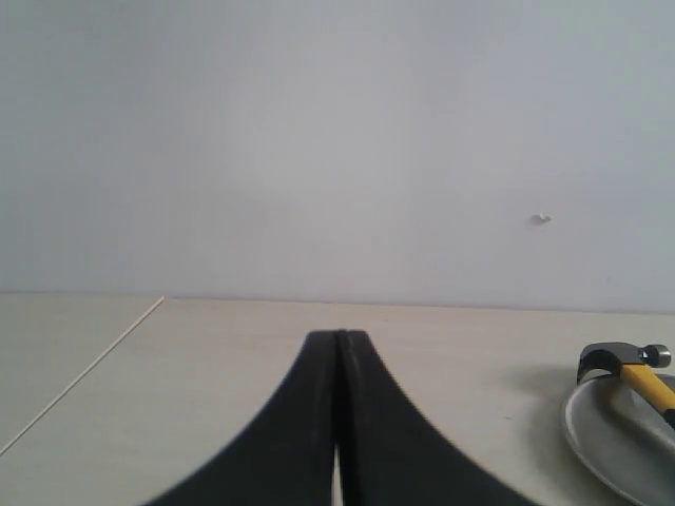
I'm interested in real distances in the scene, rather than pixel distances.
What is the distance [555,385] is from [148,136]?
1.785ft

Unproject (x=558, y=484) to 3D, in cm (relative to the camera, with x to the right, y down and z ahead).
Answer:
(16.8, 19.3, 39.7)

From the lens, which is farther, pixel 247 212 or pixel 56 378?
pixel 247 212

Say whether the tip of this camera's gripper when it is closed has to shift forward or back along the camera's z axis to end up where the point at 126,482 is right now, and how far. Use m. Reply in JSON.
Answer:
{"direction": "forward", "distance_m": 0.298}

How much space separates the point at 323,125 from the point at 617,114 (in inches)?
12.95

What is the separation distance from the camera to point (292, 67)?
0.601m

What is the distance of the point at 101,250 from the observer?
0.732 meters

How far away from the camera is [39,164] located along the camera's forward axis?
2.265 feet

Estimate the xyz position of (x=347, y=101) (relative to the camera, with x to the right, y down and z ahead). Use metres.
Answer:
(0.014, -0.150, 0.609)

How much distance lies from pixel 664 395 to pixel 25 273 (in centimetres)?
79.8

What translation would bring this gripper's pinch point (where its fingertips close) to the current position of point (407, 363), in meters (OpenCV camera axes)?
(0.076, 0.113, 0.445)

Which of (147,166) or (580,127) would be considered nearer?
(580,127)

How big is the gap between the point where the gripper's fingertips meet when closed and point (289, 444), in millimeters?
48

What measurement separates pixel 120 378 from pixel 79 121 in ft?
1.060

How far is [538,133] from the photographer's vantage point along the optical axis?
596 millimetres

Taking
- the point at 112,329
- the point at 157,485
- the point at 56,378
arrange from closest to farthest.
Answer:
the point at 157,485
the point at 56,378
the point at 112,329

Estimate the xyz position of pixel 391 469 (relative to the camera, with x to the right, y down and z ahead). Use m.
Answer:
(0.007, 0.030, 0.066)

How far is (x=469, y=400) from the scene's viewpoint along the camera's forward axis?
49.9cm

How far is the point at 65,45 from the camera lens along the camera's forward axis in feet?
2.022

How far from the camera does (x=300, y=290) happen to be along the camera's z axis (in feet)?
2.355

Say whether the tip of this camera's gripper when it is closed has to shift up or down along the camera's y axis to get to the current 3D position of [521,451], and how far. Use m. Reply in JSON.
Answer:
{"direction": "down", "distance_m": 0.151}

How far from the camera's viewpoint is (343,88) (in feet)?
1.979

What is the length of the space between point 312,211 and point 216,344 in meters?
0.201

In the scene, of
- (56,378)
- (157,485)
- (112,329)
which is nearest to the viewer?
(157,485)

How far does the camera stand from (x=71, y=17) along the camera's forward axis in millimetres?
602

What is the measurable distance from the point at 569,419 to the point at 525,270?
244 millimetres

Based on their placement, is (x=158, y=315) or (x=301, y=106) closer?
(x=301, y=106)
